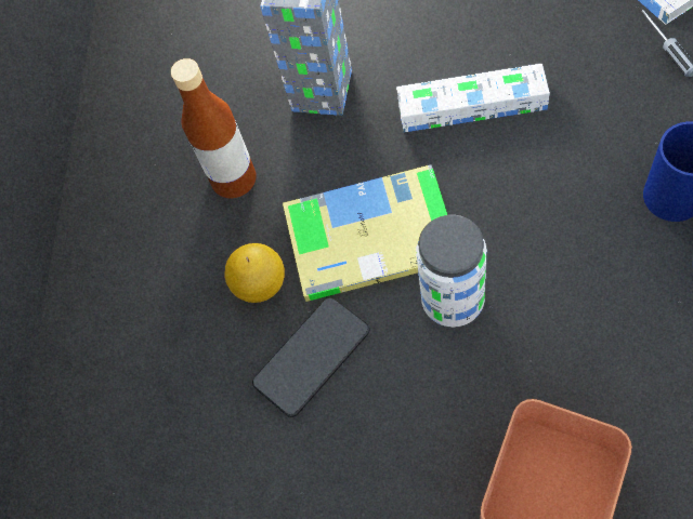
| the box at (310, 53) or the jar at (452, 269) farther away | the box |
| 3D distance between the box at (310, 53) and the jar at (452, 269) | 14 in |
| range to the phone at (311, 357) | 42 in |
| depth to the mug at (688, 155) | 43 in |
